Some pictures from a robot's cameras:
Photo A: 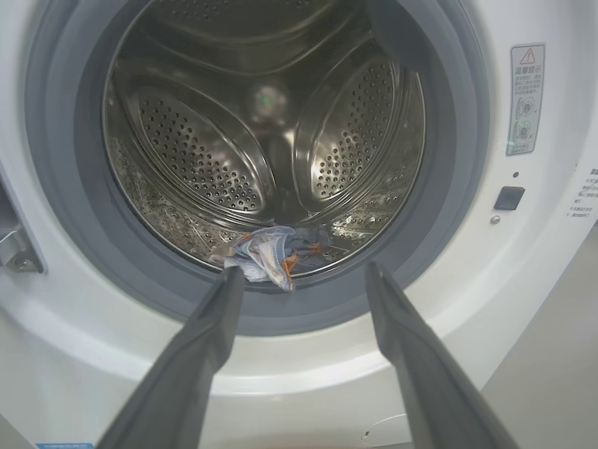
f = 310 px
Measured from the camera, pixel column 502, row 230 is 289 mm away.
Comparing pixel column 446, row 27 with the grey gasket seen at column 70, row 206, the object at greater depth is the grey gasket seen at column 70, row 206.
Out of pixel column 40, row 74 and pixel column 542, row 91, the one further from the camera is pixel column 542, row 91.
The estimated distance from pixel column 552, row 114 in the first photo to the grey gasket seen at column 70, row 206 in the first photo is 375 mm.
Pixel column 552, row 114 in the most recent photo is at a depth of 232 mm.
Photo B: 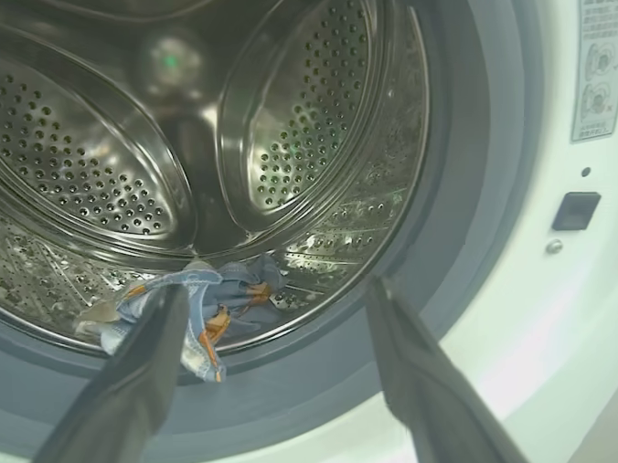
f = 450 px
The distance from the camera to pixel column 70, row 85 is 471 mm.
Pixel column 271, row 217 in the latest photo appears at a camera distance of 615 mm.
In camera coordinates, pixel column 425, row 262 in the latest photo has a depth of 263 mm.
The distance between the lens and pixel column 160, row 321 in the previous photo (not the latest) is 298 mm.
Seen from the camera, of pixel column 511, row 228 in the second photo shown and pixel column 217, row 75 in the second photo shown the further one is pixel column 217, row 75 in the second photo shown.
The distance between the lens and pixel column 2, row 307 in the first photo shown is 250 mm.
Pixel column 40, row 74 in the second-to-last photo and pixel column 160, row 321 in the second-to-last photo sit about 216 mm from each other.
